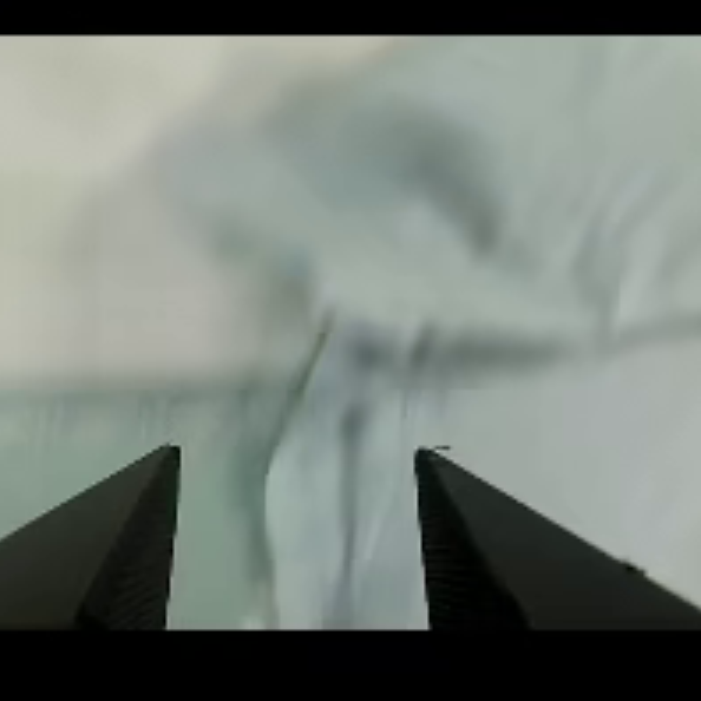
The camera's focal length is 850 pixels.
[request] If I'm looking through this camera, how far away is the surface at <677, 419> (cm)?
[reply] about 42.5 centimetres
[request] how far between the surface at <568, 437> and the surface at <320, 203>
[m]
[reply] about 0.167 metres
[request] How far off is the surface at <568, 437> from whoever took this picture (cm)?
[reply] about 39.5 centimetres
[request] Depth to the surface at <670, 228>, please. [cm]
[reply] about 39.1 centimetres
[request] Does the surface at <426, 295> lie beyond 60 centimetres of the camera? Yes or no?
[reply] no
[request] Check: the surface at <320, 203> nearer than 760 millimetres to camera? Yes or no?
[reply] yes
